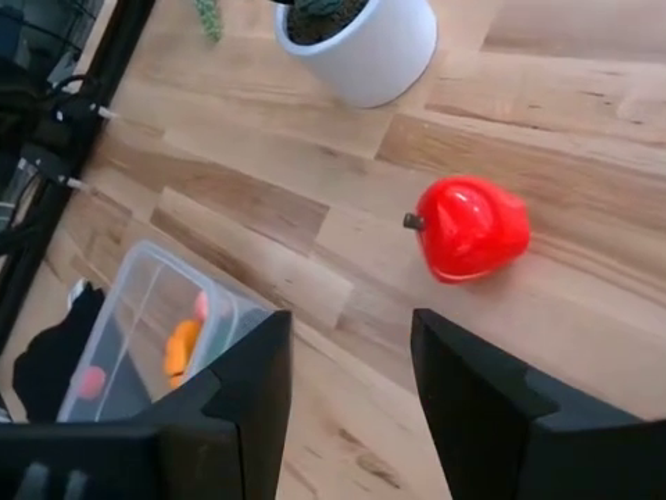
Quick check: fingertips to the red toy fruit near [471, 227], along the approach axis, how far in inches? Answer in JSON.
Answer:
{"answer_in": 4.8}
If the gripper were to line up with the red toy fruit near [471, 227], would it shift left or right? Answer in JSON.
Answer:
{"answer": "right"}
